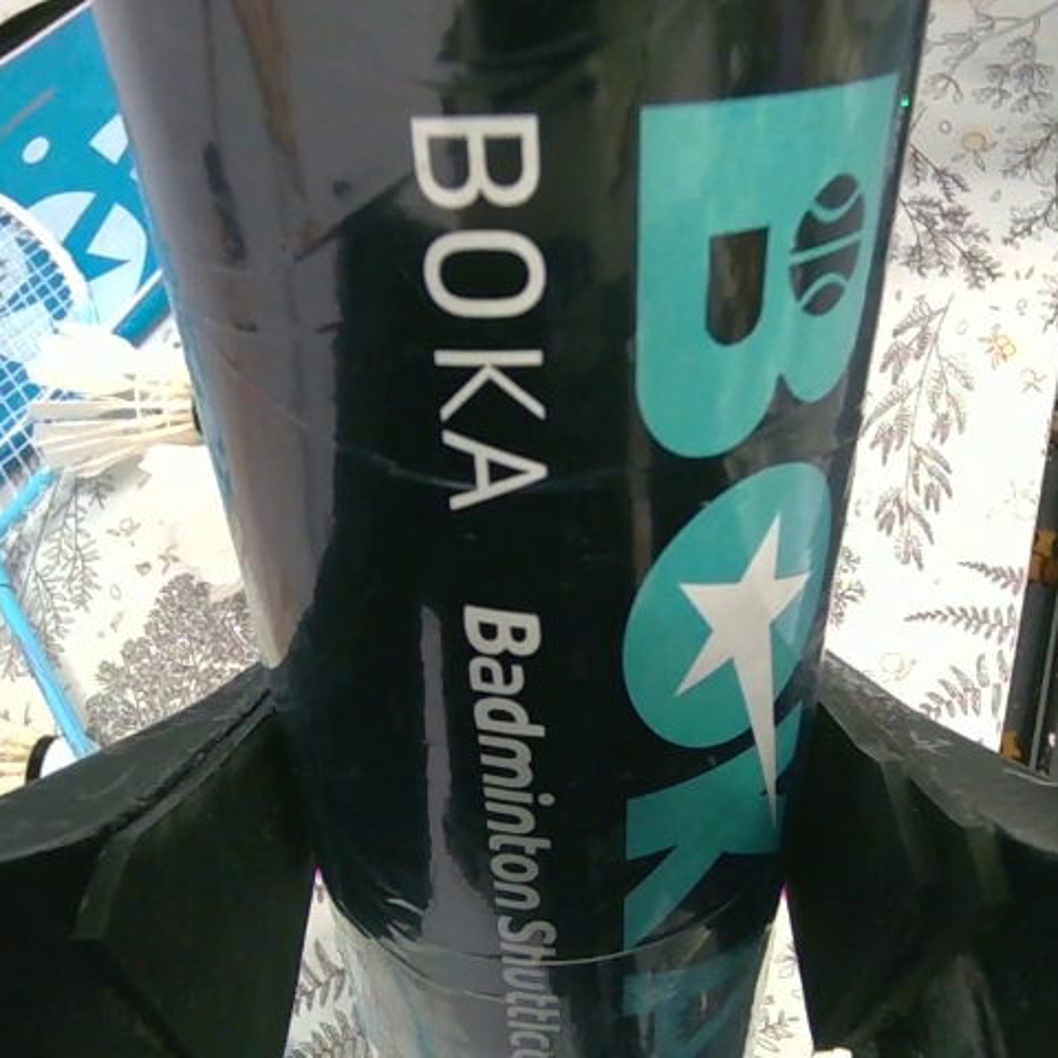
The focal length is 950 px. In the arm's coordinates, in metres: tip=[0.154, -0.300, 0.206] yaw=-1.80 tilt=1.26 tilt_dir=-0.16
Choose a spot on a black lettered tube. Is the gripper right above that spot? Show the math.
Black lettered tube: pixel (519, 210)
Going straight down, the gripper lands at: (566, 658)
Error right in the picture ≈ 0.017 m, after correcting for the viewing angle (in raw pixels, the point is left of the landing spot)
Error up in the picture ≈ 0.005 m
Picture right, in the arm's axes = (cos(yaw), sin(yaw)) = (cos(-1.80), sin(-1.80)) = (-0.227, -0.974)
Picture up, in the arm's axes = (-sin(yaw), cos(yaw)) = (0.974, -0.227)
Move = error right · picture right + error up · picture up = 0.017 · (-0.227, -0.974) + 0.005 · (0.974, -0.227) = (0.001, -0.018) m
Goal = tip + move = (0.154, -0.300) + (0.001, -0.018) = (0.155, -0.318) m
Length of the move = √(0.001² + (-0.018)²) = 0.018 m
Lined up (within 0.02 m)? 0.018 < 0.02, so yes
